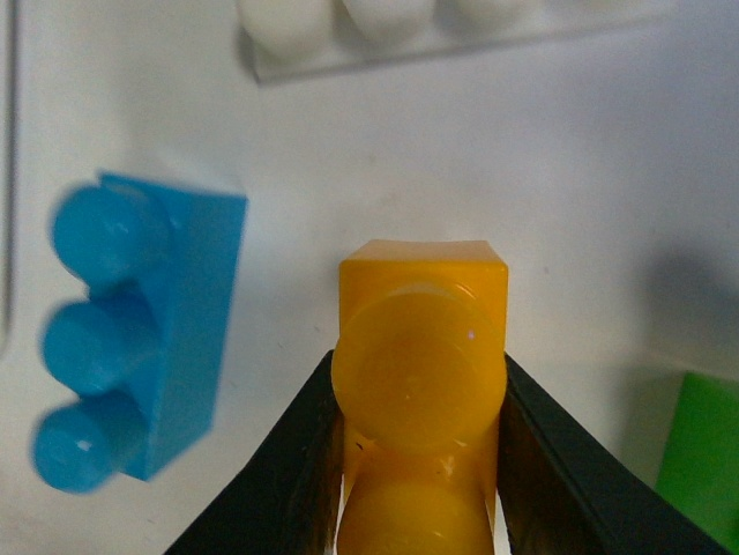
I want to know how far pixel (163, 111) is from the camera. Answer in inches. 7.1 inches.
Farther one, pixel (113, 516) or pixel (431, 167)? Pixel (113, 516).
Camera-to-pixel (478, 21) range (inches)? 5.6 inches.
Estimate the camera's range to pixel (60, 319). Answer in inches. 5.2 inches.
